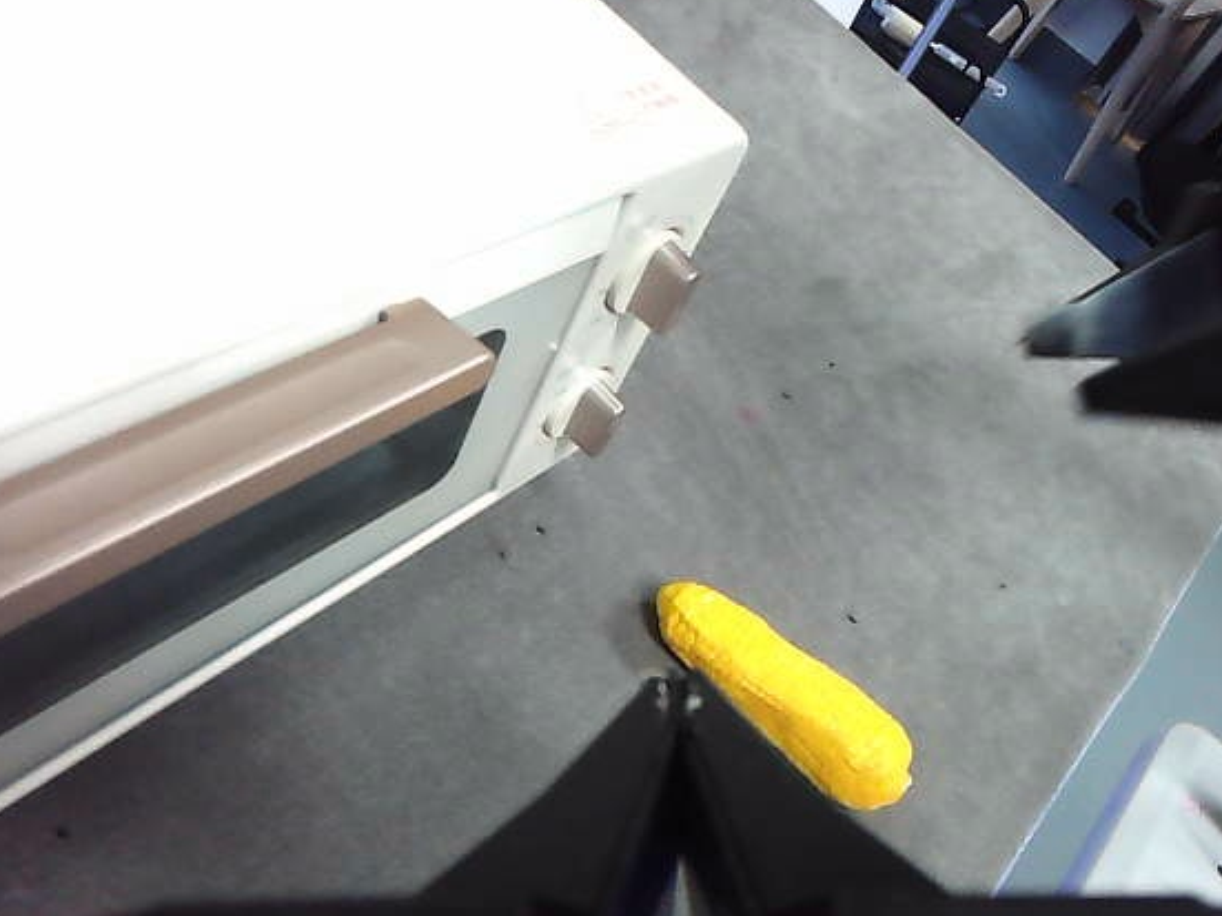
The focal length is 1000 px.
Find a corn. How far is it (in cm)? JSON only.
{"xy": [781, 693], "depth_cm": 43.0}
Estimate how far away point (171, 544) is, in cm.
20.2
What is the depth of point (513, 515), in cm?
46.8
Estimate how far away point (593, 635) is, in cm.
44.7
